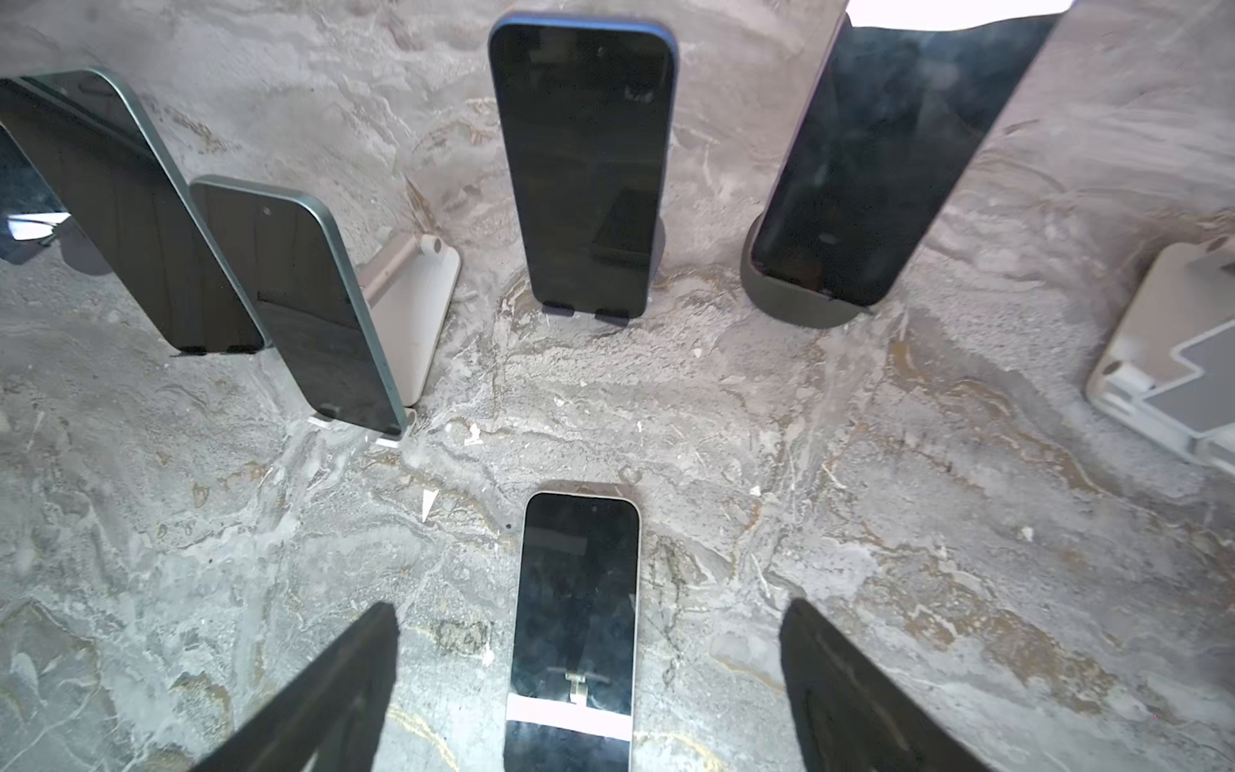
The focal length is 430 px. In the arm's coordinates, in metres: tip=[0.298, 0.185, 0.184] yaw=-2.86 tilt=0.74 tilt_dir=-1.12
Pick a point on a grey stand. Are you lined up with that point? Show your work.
Grey stand: at (795, 309)
Spot straight below the gripper: (624, 547)
Gap right in the image ≈ 0.112 m
Gap up in the image ≈ 0.134 m
Image right, in the arm's axes = (cos(yaw), sin(yaw)) = (cos(-2.86), sin(-2.86)) = (-0.961, -0.278)
Image up, in the arm's axes = (-sin(yaw), cos(yaw)) = (0.278, -0.961)
Move = gap right × image right + gap up × image up = 0.112 × (-0.961, -0.278) + 0.134 × (0.278, -0.961) = (-0.070, -0.160) m
New position = tip + move = (0.298, 0.185) + (-0.070, -0.160) = (0.228, 0.025) m
Distance to move = √((-0.070)² + (-0.160)²) = 0.175 m
Lined up (within 0.02 m)? 0.175 ≥ 0.02, so no
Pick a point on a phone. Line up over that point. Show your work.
Phone: at (585, 76)
Spot straight below the gripper: (624, 547)
Gap right in the image ≈ -0.003 m
Gap up in the image ≈ 0.165 m
Image right, in the arm's axes = (cos(yaw), sin(yaw)) = (cos(-2.86), sin(-2.86)) = (-0.961, -0.278)
Image up, in the arm's axes = (-sin(yaw), cos(yaw)) = (0.278, -0.961)
Move = gap right × image right + gap up × image up = -0.003 × (-0.961, -0.278) + 0.165 × (0.278, -0.961) = (0.049, -0.158) m
New position = tip + move = (0.298, 0.185) + (0.049, -0.158) = (0.347, 0.027) m
Distance to move = √(0.049² + (-0.158)²) = 0.165 m
Lined up before the move (within 0.02 m)? 0.165 ≥ 0.02, so no
